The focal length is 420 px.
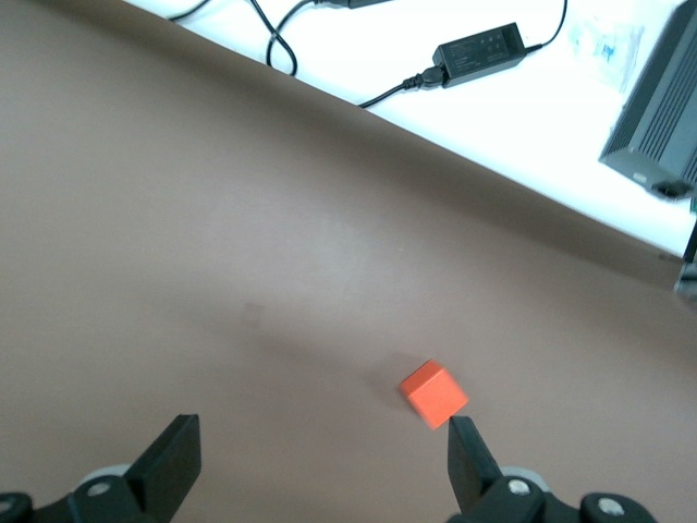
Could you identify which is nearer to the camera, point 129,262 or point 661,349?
point 129,262

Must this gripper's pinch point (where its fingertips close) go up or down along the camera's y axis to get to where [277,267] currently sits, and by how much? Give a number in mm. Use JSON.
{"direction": "up", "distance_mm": 61}

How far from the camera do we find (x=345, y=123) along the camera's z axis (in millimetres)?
513

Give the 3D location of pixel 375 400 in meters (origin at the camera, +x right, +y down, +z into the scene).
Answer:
(0.028, 0.163, 0.512)

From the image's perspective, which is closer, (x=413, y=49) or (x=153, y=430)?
(x=153, y=430)

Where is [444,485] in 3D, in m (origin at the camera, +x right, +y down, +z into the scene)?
(0.115, 0.271, 0.519)

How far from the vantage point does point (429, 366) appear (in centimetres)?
49.9

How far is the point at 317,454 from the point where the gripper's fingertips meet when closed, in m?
0.379

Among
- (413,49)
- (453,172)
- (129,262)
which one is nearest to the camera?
(129,262)

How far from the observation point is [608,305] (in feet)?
1.782

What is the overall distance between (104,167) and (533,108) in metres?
0.561

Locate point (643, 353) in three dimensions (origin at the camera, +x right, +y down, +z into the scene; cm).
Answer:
(38.1, 11.4, 54.7)

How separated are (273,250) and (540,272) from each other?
13.20 inches

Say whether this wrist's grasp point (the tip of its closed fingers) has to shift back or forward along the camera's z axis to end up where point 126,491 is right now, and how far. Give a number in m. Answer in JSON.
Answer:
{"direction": "back", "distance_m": 0.061}

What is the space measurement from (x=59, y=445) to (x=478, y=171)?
0.591 meters

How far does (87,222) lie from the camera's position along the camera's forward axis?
481 mm

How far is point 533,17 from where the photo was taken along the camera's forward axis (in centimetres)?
58.5

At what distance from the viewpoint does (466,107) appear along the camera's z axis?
0.577m

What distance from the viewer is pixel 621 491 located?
542 mm

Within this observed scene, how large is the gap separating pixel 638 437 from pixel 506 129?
445 mm

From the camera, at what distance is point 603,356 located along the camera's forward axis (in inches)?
21.33

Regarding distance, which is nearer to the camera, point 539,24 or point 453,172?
point 453,172

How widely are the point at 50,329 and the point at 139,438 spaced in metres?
0.161

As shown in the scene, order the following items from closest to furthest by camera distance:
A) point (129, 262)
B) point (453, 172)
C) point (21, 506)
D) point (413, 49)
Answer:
point (21, 506)
point (129, 262)
point (453, 172)
point (413, 49)

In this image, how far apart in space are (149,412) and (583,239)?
1.883 feet

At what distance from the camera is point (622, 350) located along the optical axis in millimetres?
544

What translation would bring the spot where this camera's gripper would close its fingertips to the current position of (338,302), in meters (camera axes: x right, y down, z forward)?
(-0.006, -0.019, 0.344)
